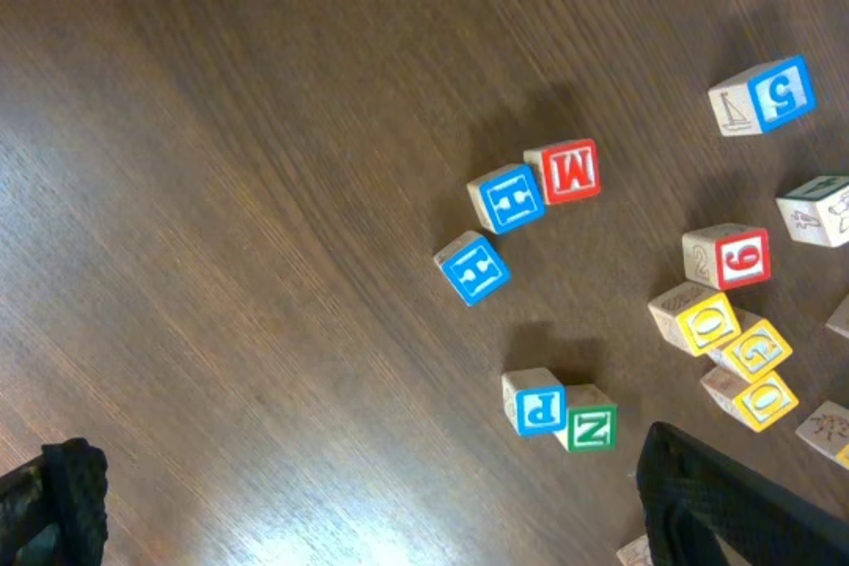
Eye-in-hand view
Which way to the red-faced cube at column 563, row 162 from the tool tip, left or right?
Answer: right
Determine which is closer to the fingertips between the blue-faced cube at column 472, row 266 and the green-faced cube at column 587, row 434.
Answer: the blue-faced cube
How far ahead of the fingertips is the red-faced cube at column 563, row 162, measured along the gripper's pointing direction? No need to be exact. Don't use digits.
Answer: twenty-one centimetres
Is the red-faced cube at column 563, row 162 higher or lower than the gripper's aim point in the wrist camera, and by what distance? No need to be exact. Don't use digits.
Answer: up: one centimetre
